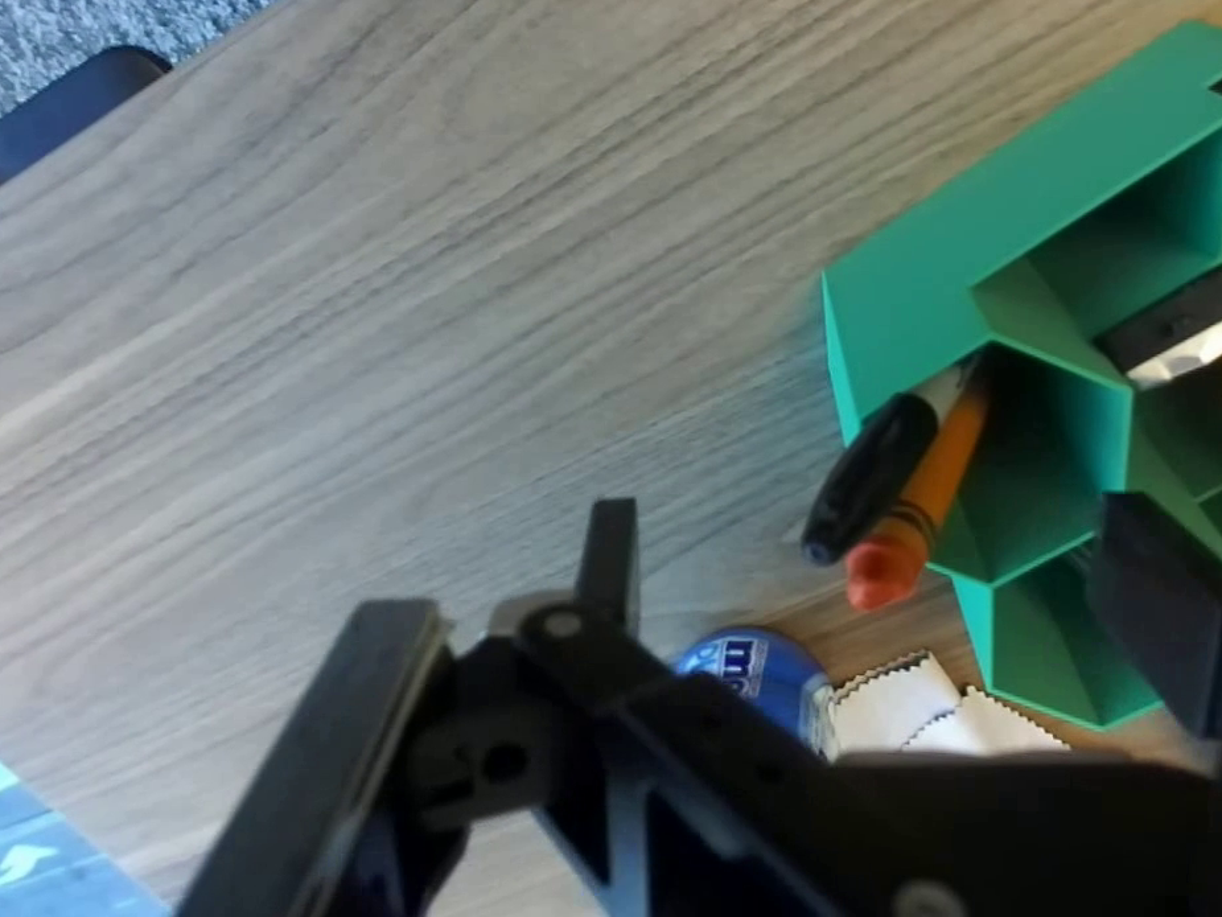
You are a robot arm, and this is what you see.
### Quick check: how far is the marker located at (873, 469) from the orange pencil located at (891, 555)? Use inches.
The marker located at (873, 469) and the orange pencil located at (891, 555) sit about 0.8 inches from each other.

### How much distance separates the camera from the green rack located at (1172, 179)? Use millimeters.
Along the camera's viewing axis, the green rack located at (1172, 179) is 206 millimeters out.

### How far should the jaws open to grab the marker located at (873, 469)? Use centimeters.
To grasp the marker located at (873, 469), the gripper must open about 1.2 centimeters.

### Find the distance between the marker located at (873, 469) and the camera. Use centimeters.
From the lens, the marker located at (873, 469) is about 17.5 centimeters away.

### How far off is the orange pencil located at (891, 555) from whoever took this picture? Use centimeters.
The distance from the camera to the orange pencil located at (891, 555) is 18.5 centimeters.

